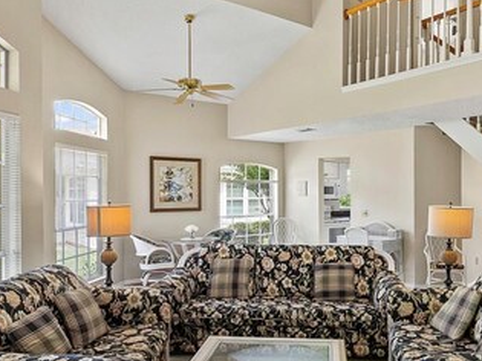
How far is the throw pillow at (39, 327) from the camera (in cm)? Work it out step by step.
Edge pixels: (13, 350), (61, 325)
Actual size ~ 29.8 cm
Size in pixels = sqrt((61 - 13)**2 + (350 - 325)**2) = 54 px
Focal length ~ 460 px
Depth = focal length * actual size / size in pixels = 460 * 29.8 / 54 = 253.9 cm
